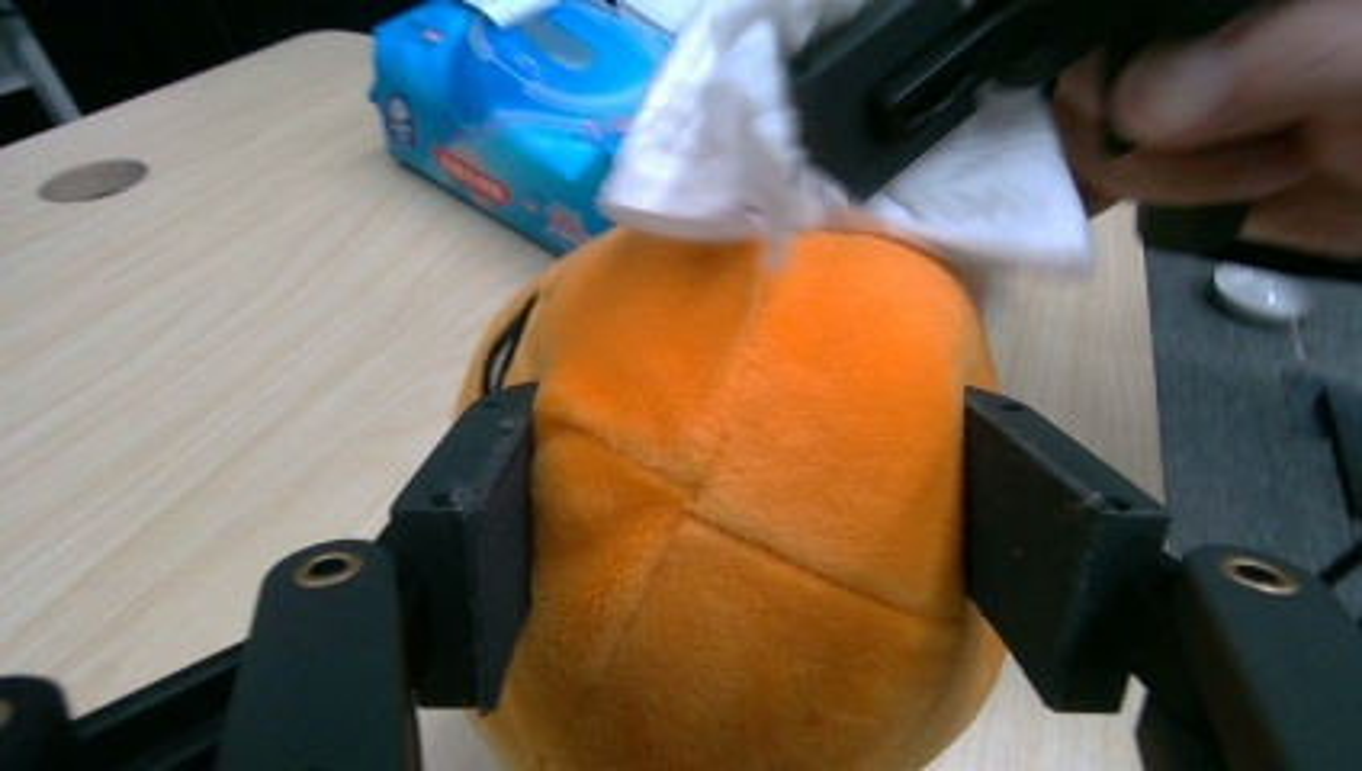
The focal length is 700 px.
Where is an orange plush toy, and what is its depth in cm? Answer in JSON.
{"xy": [759, 634], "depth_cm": 8.2}
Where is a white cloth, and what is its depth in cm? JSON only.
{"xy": [717, 181], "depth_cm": 9.7}
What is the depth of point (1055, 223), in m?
0.105
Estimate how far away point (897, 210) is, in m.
0.110
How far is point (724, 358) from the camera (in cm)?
9.8
